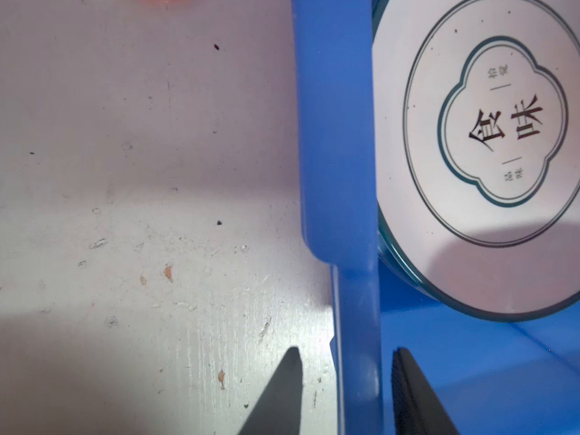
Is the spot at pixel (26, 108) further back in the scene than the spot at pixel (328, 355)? no
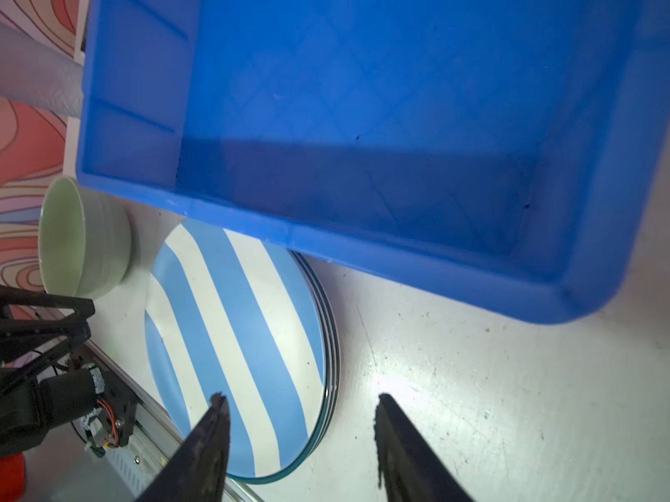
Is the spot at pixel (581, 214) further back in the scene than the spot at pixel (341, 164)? no
